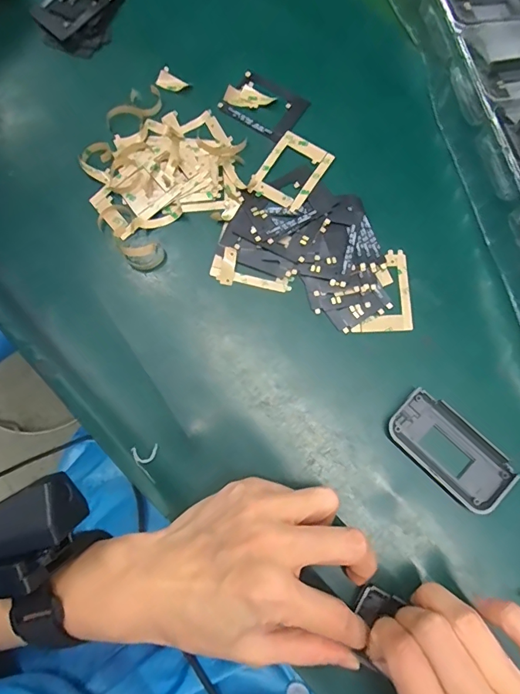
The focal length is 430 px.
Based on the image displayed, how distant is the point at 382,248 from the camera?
0.286 metres

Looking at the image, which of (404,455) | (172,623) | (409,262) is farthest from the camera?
(409,262)

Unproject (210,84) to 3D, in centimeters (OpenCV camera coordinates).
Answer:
(-3.6, -19.3, 31.5)

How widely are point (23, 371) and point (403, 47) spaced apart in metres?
1.006

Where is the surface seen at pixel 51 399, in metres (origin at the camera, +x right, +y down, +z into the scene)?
(-0.485, 0.123, 0.998)

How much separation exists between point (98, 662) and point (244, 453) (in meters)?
0.204

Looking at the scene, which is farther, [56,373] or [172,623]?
[56,373]

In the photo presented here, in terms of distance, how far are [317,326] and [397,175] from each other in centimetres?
12.3

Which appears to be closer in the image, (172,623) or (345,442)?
(172,623)

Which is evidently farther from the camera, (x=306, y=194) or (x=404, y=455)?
(x=306, y=194)

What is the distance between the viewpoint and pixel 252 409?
0.881 ft

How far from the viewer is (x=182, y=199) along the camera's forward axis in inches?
11.58

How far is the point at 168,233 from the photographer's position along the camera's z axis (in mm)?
295

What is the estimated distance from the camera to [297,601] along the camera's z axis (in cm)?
19.3

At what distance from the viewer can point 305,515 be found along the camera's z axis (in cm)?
22.6

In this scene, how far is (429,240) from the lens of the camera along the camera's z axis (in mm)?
289

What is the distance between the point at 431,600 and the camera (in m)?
0.217

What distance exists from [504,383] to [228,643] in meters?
0.217

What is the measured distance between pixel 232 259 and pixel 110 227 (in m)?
0.088

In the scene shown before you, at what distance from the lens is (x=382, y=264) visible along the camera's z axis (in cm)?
28.2

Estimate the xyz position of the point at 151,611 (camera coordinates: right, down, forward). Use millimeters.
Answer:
(-54, 130, 210)

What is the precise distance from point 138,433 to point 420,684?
19.1 centimetres

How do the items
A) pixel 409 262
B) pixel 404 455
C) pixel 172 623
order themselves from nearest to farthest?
pixel 172 623
pixel 404 455
pixel 409 262
